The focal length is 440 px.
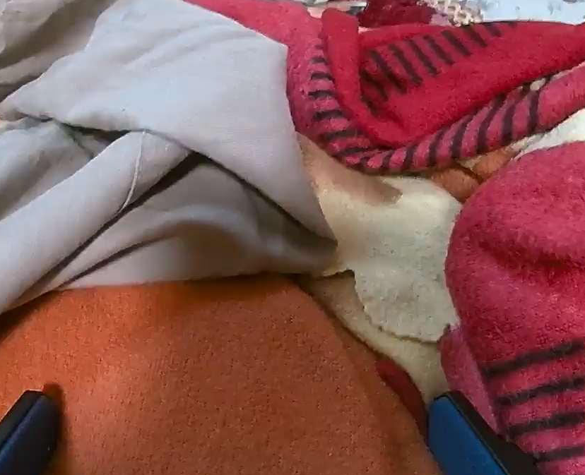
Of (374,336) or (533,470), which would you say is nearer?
(533,470)

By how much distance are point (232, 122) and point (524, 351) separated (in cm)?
9.1

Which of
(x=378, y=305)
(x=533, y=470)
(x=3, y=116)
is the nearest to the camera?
(x=533, y=470)

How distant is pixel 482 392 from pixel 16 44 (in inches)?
9.27

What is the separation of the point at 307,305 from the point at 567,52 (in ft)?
0.411

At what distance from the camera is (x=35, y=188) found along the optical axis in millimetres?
112

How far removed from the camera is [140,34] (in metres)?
0.128

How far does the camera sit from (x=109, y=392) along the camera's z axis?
92 mm

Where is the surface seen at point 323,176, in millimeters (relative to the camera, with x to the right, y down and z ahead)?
(11, -21, 148)

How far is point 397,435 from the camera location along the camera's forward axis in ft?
0.312

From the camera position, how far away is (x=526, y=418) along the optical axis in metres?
0.083

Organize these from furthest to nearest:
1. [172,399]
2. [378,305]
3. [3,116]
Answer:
1. [3,116]
2. [378,305]
3. [172,399]

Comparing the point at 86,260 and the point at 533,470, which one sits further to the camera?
the point at 86,260

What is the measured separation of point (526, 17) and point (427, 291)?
0.136 metres

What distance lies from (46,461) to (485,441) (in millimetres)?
97

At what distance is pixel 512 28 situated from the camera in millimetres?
137

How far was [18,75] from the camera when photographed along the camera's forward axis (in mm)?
173

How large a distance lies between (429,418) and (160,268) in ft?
0.256

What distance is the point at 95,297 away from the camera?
0.362 ft

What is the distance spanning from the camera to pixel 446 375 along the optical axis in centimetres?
10.5

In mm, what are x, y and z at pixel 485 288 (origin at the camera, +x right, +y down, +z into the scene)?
(47, 11, 98)

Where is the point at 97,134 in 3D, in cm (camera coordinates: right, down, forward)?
(-6.0, -3.4, 12.6)

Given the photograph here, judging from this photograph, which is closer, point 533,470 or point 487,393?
point 533,470
